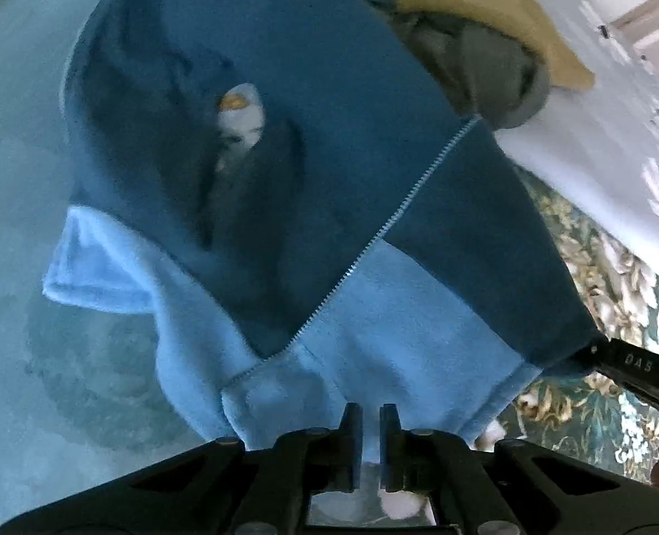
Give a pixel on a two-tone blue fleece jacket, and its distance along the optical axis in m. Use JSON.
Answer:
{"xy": [286, 125], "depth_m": 0.383}

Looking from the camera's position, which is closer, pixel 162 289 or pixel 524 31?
pixel 162 289

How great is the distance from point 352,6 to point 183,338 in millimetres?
324

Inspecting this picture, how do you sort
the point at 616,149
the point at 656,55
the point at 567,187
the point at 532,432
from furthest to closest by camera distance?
the point at 656,55 → the point at 616,149 → the point at 567,187 → the point at 532,432

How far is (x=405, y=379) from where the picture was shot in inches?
12.50

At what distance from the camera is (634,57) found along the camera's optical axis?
40.33 inches

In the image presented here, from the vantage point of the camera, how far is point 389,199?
0.345 m

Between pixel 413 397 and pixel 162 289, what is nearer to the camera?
pixel 162 289

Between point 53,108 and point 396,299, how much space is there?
0.370 m

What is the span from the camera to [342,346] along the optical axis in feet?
1.037

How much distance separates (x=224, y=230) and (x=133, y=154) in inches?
3.88

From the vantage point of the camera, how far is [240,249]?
0.303 m

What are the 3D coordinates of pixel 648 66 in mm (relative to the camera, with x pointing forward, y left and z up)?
(1088, -1161, 820)

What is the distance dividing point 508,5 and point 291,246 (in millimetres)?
435

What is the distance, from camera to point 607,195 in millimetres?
549

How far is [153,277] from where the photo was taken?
10.60 inches

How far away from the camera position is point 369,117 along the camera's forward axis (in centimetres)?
34.2

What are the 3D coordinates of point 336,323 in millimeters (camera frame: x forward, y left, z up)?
(318, -5, -43)
